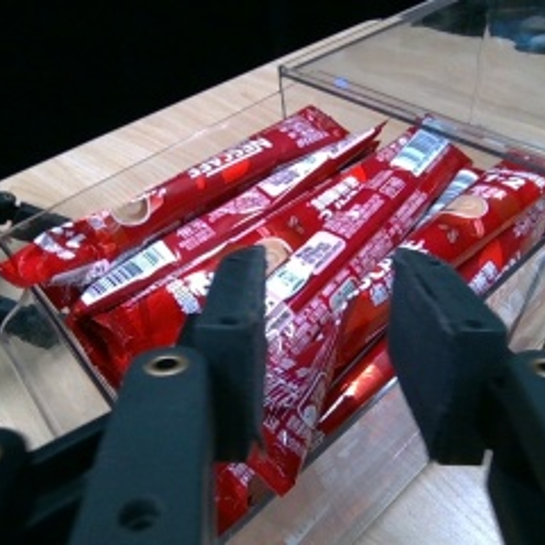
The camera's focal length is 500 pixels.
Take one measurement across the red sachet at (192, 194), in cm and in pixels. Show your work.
Physical size ~ 14.2 cm
Endpoints: (12, 280), (338, 125)
Size in the image = sqrt((338 - 12)**2 + (280 - 125)**2) = 361 px
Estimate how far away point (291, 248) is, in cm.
15.4
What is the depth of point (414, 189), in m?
0.171
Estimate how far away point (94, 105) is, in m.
1.134
